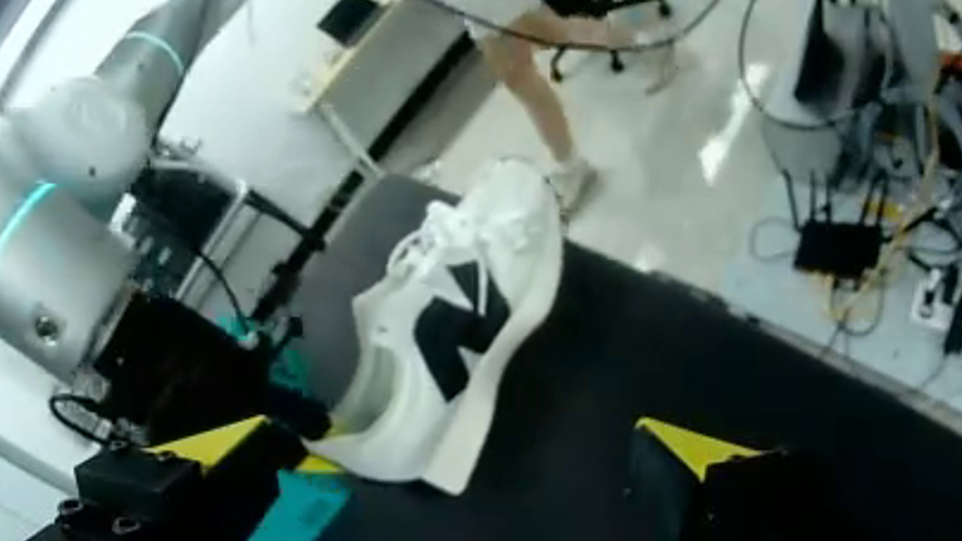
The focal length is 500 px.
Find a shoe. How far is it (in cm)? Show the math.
Position in the image: (467, 287)
Edge pixels: (374, 287), (514, 354)
Size in the image = sqrt((514 - 374)**2 + (354 - 287)**2) = 155 px
Real size ~ 11.7 cm
Depth = focal length * real size / size in the image = 500 * 11.7 / 155 = 37.7 cm
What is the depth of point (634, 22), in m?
2.123
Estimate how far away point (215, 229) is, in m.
2.653
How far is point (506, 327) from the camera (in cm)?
36.7
